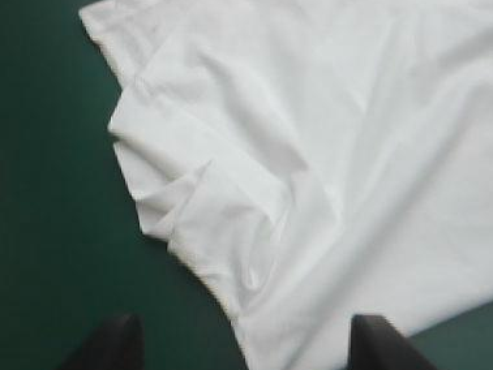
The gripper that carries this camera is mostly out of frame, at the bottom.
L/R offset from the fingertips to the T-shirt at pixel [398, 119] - Right 11 cm.
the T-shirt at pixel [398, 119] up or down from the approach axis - Down.
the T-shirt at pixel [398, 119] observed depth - 44 cm.
